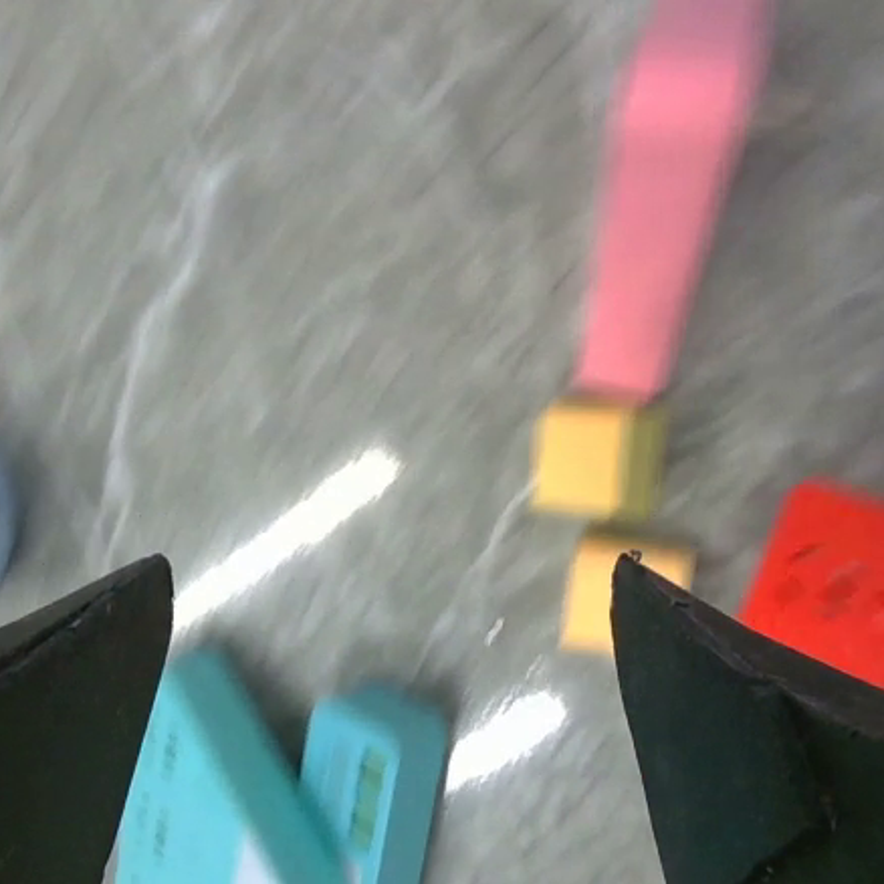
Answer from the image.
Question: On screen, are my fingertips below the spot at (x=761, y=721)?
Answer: No.

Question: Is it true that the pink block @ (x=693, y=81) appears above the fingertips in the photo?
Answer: Yes.

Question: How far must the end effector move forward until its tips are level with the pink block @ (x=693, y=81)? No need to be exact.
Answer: 118 millimeters.

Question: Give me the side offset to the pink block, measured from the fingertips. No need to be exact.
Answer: Right by 72 millimeters.

